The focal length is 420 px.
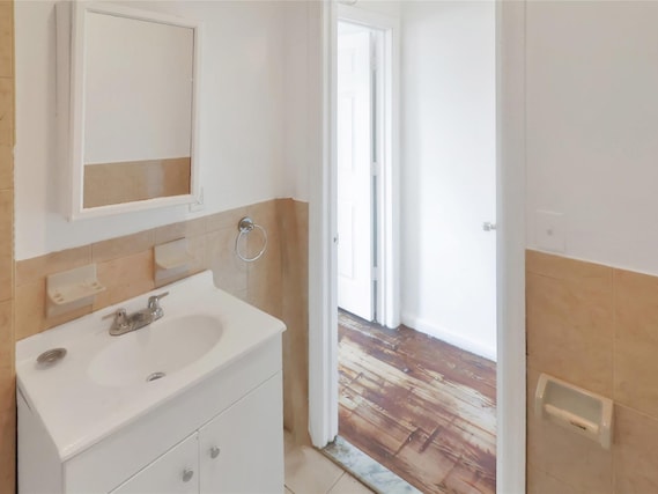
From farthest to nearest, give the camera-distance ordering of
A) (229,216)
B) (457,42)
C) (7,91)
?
1. (457,42)
2. (229,216)
3. (7,91)

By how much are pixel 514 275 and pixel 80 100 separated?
1299 millimetres

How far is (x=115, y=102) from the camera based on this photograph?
1.20 m

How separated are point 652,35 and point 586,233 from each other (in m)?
0.47

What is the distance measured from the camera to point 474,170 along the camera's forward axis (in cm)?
254

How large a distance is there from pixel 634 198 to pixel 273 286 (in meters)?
1.34

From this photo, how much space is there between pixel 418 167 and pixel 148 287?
6.45 ft

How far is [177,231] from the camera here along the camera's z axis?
1.47 m

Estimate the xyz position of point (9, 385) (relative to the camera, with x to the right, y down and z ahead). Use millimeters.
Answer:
(-813, 353, 1046)

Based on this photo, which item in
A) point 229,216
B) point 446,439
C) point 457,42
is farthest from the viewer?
point 457,42

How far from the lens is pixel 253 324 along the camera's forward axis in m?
1.30

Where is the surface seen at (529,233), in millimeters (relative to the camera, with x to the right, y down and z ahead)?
(573, -40, 1232)

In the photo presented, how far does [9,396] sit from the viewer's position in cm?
105

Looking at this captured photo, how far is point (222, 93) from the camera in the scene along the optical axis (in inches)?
61.4

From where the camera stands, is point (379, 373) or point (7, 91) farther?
point (379, 373)

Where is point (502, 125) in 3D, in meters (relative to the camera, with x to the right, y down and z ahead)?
(0.50, -0.35, 1.23)

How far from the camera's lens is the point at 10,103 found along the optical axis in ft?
3.23

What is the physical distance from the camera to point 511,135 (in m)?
1.22

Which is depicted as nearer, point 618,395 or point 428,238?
point 618,395

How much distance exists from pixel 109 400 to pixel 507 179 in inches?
47.0

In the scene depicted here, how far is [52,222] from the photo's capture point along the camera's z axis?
113 centimetres

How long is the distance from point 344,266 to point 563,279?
2.10 m

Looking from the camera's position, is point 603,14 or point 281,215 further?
point 281,215
